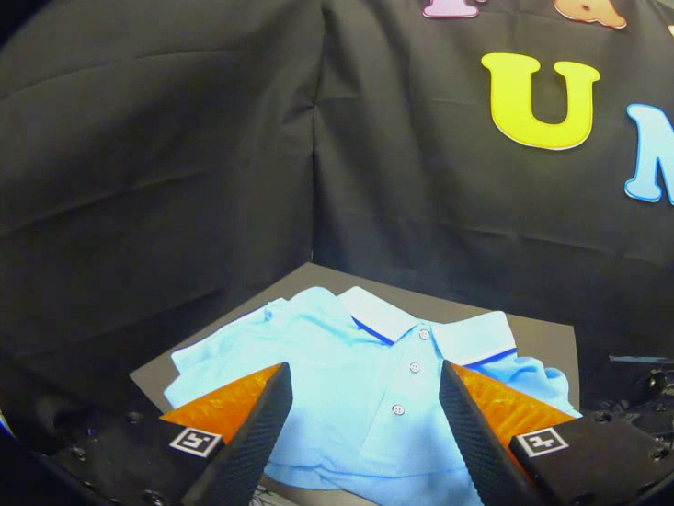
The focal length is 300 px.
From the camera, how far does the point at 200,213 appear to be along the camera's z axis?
26.47 inches

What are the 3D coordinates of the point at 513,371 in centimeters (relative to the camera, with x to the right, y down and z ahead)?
(13.2, 10.6, 18.5)

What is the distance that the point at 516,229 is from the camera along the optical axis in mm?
674

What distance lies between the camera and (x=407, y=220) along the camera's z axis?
808 millimetres

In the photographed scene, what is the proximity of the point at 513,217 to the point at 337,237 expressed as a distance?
50.8cm

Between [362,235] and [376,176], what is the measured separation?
20.4 centimetres

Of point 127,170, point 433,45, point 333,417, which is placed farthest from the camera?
point 433,45

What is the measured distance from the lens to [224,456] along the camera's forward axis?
0.06 m

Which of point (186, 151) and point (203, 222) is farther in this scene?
point (203, 222)

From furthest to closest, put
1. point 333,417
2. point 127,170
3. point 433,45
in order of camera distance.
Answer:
point 433,45, point 127,170, point 333,417

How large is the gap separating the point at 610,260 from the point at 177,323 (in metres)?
1.15

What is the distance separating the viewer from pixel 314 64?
0.70m

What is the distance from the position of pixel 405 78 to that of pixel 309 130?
12.24 inches

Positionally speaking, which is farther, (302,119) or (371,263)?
(371,263)

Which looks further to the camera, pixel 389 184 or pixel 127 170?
pixel 389 184

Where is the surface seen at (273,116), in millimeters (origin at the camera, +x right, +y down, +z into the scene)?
(-176, -407, 703)

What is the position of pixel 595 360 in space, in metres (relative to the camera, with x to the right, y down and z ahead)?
(0.756, 0.378, 0.593)

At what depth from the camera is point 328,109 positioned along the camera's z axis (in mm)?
755

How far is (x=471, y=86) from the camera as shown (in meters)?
0.61

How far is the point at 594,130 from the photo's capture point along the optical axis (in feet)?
1.57

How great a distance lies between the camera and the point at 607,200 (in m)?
0.51

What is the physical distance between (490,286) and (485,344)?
2.027ft

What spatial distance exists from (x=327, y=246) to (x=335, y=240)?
0.03 metres
